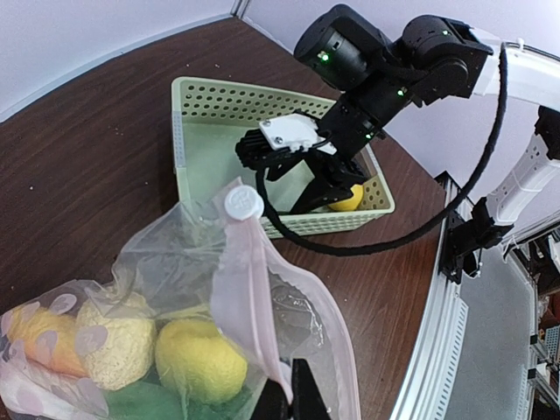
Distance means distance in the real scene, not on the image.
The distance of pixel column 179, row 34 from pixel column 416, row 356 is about 742 mm.
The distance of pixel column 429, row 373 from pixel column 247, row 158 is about 438 mm.
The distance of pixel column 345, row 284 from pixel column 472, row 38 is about 348 mm.
